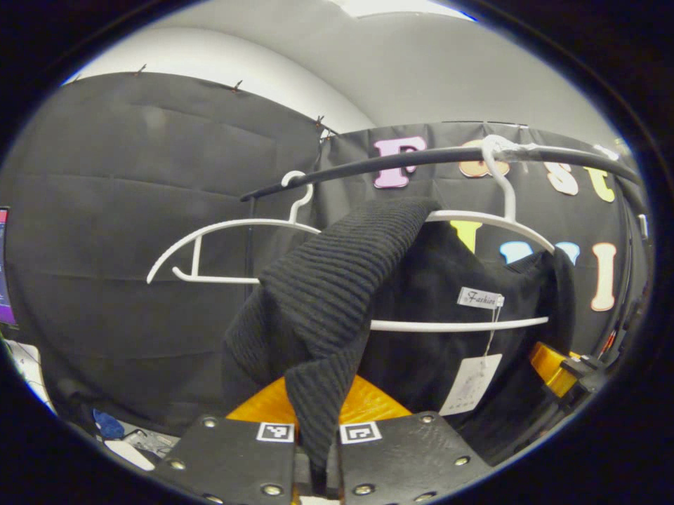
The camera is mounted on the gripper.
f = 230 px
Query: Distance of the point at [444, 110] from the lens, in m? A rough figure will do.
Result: 1.91 m
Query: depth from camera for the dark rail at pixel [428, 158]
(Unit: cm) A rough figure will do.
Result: 21 cm
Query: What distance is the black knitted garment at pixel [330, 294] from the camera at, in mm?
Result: 84 mm
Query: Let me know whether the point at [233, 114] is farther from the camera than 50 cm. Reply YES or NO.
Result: YES
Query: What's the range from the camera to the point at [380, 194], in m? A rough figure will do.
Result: 1.05 m
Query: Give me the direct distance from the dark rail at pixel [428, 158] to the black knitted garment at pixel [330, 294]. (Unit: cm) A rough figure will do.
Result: 21 cm
